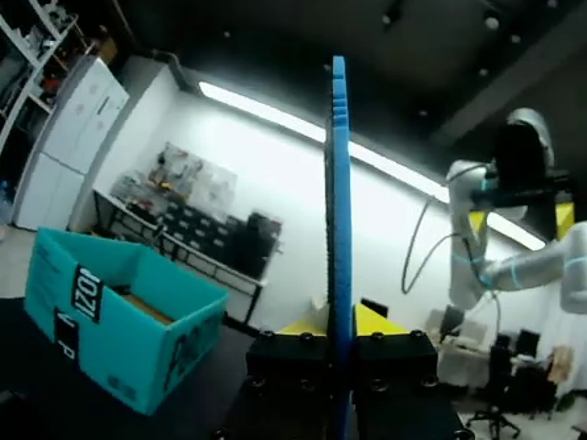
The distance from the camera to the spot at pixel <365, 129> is 3.14 metres.
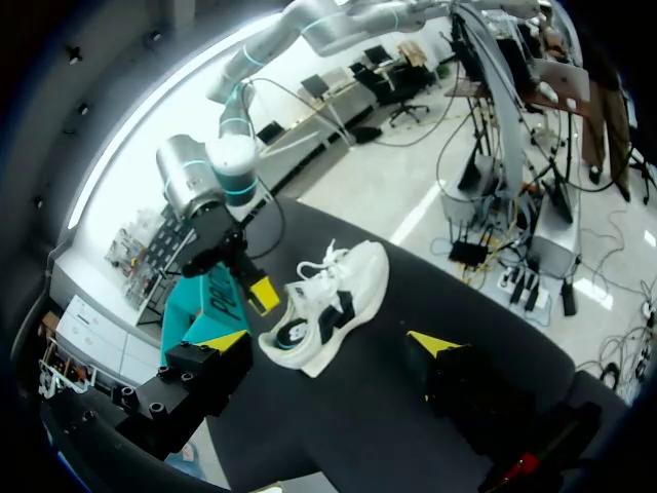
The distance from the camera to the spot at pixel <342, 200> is 2.16 metres.
